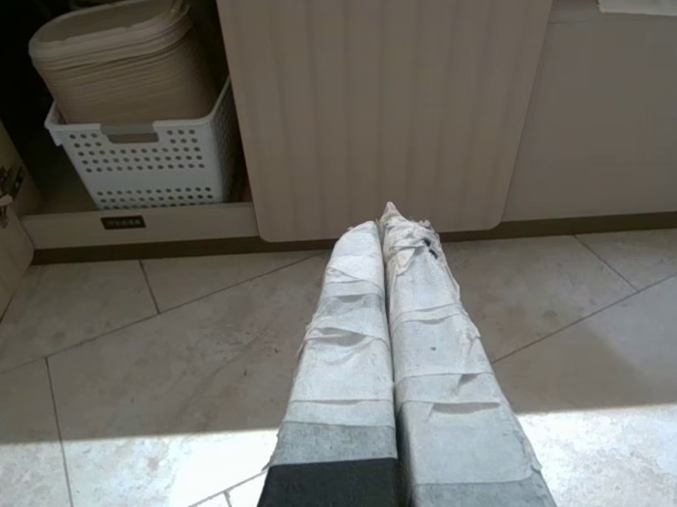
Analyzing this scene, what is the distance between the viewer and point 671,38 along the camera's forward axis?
30.15 inches

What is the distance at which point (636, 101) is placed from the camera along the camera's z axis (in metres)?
0.834

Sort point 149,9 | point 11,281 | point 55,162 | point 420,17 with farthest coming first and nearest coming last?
point 55,162 > point 11,281 > point 149,9 > point 420,17

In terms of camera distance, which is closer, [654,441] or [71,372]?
[654,441]

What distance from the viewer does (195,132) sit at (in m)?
0.854

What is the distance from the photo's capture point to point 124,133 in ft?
2.796

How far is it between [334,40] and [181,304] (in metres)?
0.495

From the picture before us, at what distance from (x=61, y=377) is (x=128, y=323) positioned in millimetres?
127

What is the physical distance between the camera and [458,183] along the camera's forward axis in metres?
0.907

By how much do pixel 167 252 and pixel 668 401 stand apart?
833mm

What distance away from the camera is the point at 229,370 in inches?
33.81

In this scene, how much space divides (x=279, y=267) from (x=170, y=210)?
20.8 cm

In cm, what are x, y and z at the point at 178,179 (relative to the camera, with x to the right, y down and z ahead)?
(-25.8, -12.0, 92.4)

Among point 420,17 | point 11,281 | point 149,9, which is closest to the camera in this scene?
point 420,17

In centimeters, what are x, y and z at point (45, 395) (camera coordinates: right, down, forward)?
(-43.8, 21.3, 83.9)

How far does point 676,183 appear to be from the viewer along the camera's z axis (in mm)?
951

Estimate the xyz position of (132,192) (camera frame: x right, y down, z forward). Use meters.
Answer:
(-0.340, -0.100, 0.941)

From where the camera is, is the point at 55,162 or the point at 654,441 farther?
the point at 55,162

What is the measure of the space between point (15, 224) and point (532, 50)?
2.730 feet

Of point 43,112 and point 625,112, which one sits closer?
point 625,112

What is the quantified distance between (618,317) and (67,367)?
34.06 inches

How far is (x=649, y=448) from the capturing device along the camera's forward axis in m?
0.738

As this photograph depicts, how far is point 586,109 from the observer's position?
839 mm
